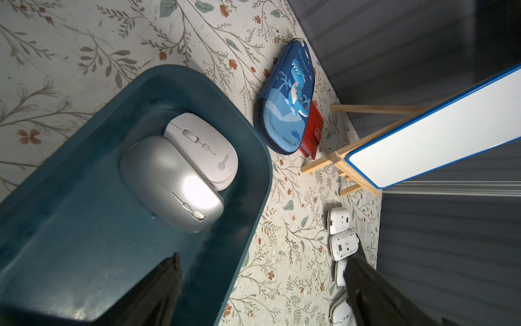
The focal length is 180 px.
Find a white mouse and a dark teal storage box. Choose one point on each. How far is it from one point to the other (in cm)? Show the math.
White mouse: pixel (203, 149), depth ≈ 20.4 cm
Dark teal storage box: pixel (70, 225), depth ≈ 14.9 cm
Gap across the image ≈ 11.0 cm
Depth gap = 20.4 − 14.9 = 5.5 cm
Total distance = √(gap across the image² + depth gap²) = √(11.0² + 5.5²) = 12.3 cm
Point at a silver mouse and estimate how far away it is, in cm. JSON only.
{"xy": [171, 183], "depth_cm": 17.0}
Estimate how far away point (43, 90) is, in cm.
14.6
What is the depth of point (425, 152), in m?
0.342
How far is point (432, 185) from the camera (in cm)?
73.1
